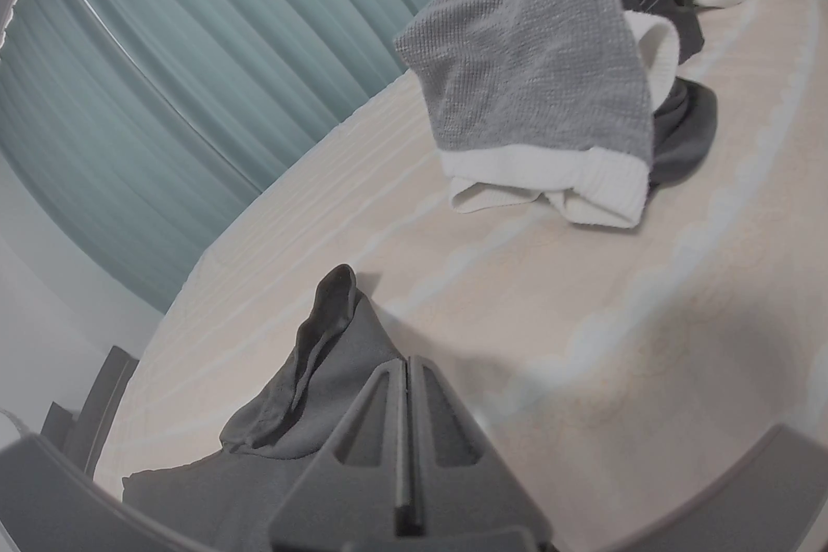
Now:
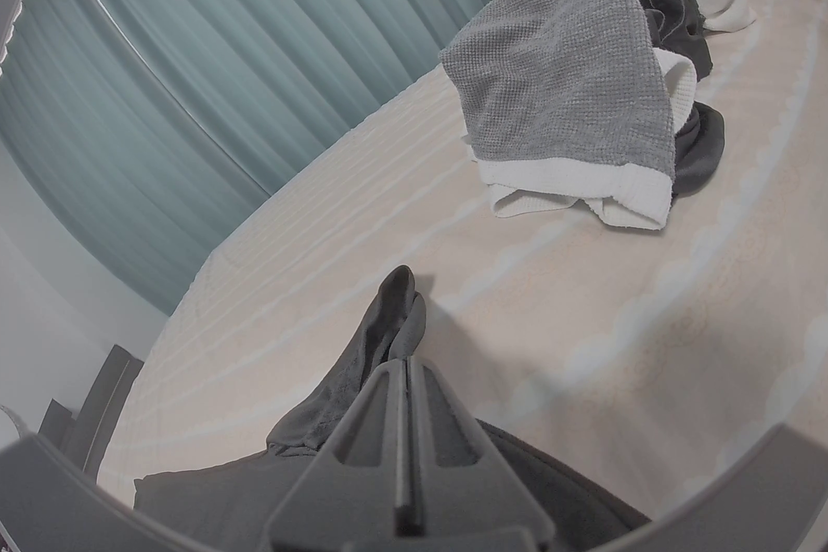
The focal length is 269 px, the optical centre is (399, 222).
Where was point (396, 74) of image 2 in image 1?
[388, 69]
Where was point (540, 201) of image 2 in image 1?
[502, 194]
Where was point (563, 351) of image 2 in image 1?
[506, 372]
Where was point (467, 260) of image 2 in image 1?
[420, 261]
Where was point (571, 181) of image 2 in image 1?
[528, 171]
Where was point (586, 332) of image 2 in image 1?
[535, 351]
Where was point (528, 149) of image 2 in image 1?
[487, 136]
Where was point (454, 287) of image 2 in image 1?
[402, 289]
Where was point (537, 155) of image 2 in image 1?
[495, 143]
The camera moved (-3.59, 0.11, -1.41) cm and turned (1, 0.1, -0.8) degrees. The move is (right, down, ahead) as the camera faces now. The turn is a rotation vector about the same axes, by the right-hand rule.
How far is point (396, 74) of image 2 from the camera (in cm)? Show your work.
Same point in image 1: (388, 69)
Lens distortion: too large to triangulate
Estimated depth ≈ 122.3 cm
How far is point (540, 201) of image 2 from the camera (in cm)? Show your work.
Same point in image 1: (502, 194)
Lens distortion: too large to triangulate
Estimated depth ≈ 18.1 cm
